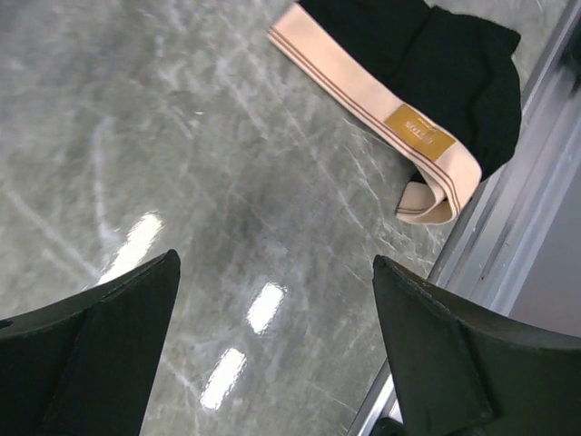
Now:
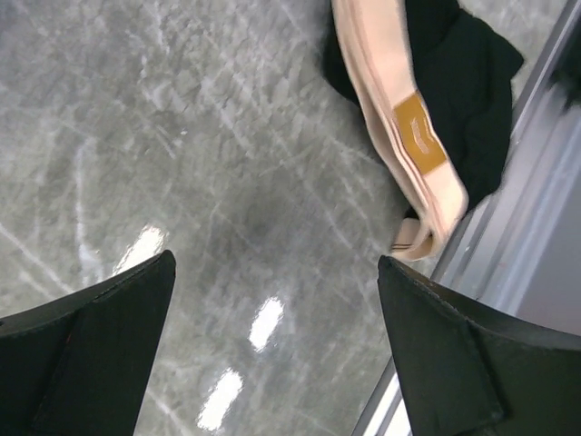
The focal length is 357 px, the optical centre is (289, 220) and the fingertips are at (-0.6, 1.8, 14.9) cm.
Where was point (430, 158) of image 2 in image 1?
[437, 145]
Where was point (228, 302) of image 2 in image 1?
[244, 280]
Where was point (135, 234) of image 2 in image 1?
[154, 213]
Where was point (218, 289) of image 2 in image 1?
[234, 267]
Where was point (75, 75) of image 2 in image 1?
[92, 55]
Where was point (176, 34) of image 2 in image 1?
[191, 14]
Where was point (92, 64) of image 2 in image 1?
[107, 44]
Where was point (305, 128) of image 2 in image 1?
[319, 109]
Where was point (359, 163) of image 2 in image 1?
[371, 144]
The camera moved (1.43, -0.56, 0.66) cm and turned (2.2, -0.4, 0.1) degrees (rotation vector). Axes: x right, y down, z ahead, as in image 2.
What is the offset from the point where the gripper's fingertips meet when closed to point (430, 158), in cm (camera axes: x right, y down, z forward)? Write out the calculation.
In image 1: (437, 145)
Lens distortion: small
Corrected for the turn = (437, 145) rotated by (-2.2, 0.4, -0.1) degrees = (439, 159)
Shift in x = 439 − 430 = 9 px, too small to triangulate
Depth ≈ 25.5 cm
Right of the camera = (x − centre x) × depth ÷ focal length = (430 − 289) × 25.5 ÷ 357 = 10.1 cm
Down from the camera = (y − centre y) × depth ÷ focal length = (158 − 220) × 25.5 ÷ 357 = -4.4 cm
Offset = (right, down, depth) − fingertips = (10.1, -4.4, 25.5) − (-0.6, 1.8, 14.9) = (10.7, -6.2, 10.6) cm
Is that point where the fingertips would close? no
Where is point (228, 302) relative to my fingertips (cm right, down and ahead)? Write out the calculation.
In image 1: (244, 280)
Lens distortion: small
Corrected for the turn = (244, 280) rotated by (-2.2, 0.4, -0.1) degrees = (246, 294)
Shift in x = 246 − 228 = 18 px
Pixels from centre = 246 − 289 = -43 px
Depth = (focal length × move right − pixels from centre × move ahead) ÷ shift = (357 × 1.43 − (-43) × 0.66) ÷ 18 = (510.51 − (-28.38)) ÷ 18 = 538.89 ÷ 18 = 29.9 cm
Right of the camera = (x − centre x) × depth ÷ focal length = (228 − 289) × 29.9 ÷ 357 = -5.1 cm
Down from the camera = (y − centre y) × depth ÷ focal length = (302 − 220) × 29.9 ÷ 357 = 6.9 cm
Offset = (right, down, depth) − fingertips = (-5.1, 6.9, 29.9) − (-0.6, 1.8, 14.9) = (-4.5, 5.1, 15.0) cm
Is that point where the fingertips would close? no
